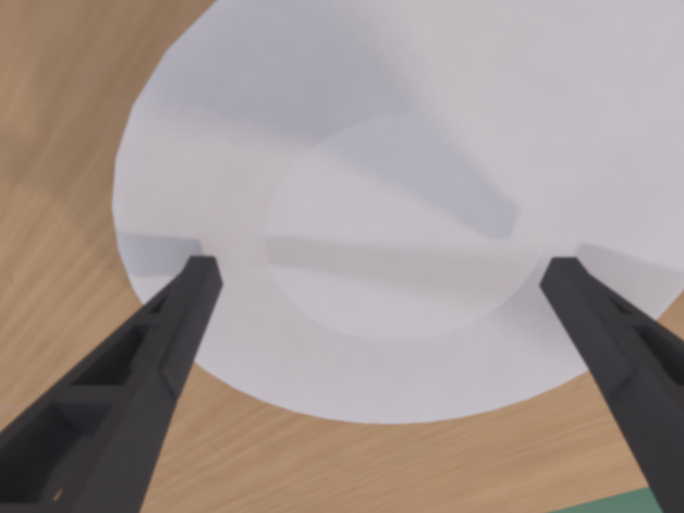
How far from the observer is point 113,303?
0.133 meters

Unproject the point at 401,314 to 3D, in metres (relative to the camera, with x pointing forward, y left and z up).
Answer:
(0.129, -0.021, -0.020)

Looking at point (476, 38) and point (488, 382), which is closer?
point (476, 38)

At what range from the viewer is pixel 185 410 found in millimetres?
180

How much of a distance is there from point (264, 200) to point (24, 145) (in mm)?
63

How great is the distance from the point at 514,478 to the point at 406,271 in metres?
0.198

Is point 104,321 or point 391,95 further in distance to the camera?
point 104,321

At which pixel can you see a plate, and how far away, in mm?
[425,169], 94 mm

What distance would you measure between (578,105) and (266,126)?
0.225ft

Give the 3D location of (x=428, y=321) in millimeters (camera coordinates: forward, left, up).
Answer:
(132, -32, -23)

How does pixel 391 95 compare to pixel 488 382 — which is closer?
pixel 391 95

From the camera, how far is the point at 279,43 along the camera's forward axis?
65mm

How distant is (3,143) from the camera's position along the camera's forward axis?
9.5 centimetres

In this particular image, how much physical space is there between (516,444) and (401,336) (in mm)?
124

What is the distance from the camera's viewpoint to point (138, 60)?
8.2 centimetres

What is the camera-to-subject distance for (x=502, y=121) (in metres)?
0.084

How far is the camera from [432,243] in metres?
0.109

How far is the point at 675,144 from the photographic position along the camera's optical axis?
0.249 feet
